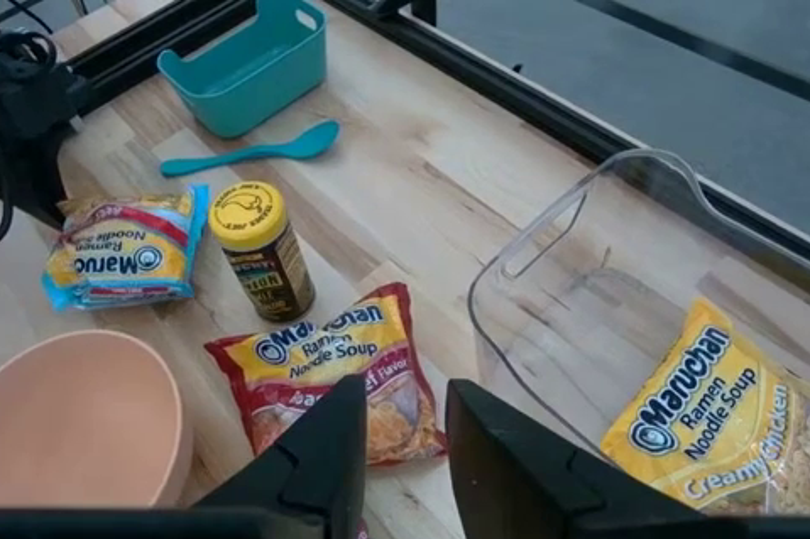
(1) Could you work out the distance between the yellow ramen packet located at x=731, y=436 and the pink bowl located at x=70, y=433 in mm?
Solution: About 403 mm.
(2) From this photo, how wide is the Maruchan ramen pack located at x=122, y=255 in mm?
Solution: Somewhere near 115 mm.
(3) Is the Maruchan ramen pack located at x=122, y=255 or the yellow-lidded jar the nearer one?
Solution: That would be the yellow-lidded jar.
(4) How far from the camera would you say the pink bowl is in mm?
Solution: Roughly 374 mm.
